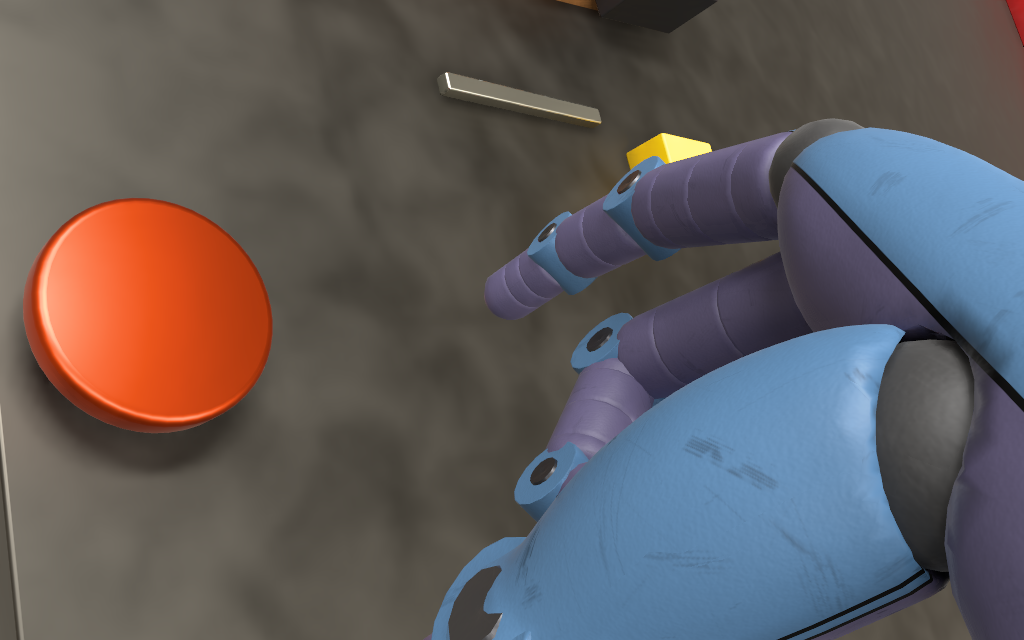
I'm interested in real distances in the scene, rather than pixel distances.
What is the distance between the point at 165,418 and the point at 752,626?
0.275 m

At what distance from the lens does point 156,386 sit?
322 millimetres

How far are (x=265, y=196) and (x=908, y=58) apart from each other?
1.027 meters

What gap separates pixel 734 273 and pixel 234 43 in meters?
0.353

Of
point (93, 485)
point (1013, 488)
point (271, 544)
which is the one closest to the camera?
point (1013, 488)

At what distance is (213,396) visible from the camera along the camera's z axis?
33.5 cm

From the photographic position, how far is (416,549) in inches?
16.57

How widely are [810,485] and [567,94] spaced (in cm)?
56.5

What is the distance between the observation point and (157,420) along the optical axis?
0.319 m

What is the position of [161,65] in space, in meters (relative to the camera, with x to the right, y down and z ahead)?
(-0.160, -0.116, 0.409)

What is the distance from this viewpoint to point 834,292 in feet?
0.343

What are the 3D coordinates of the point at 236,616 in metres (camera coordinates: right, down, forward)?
(-0.109, 0.117, 0.354)

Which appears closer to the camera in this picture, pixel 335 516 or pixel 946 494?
pixel 946 494

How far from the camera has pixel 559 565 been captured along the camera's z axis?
10.0 centimetres

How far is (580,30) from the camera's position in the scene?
65.8 cm

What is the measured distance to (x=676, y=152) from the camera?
24.70 inches

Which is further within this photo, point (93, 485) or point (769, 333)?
point (93, 485)

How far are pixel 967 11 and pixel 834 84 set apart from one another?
27.35 inches

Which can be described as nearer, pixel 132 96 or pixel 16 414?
pixel 16 414

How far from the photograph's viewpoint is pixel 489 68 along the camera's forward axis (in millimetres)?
571

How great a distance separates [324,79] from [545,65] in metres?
0.192

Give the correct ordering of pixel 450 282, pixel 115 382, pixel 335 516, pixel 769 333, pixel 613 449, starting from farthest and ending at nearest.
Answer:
1. pixel 450 282
2. pixel 335 516
3. pixel 115 382
4. pixel 769 333
5. pixel 613 449

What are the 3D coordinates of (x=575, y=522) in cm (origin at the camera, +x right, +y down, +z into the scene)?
(0.7, 2.2, 9.9)
